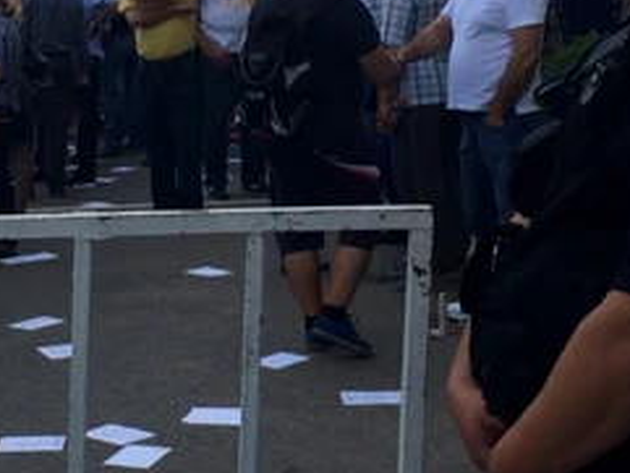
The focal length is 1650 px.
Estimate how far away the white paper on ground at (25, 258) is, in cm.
983.6
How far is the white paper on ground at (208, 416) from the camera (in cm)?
639.8
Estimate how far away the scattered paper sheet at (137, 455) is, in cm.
592.6
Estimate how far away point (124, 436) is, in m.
6.188
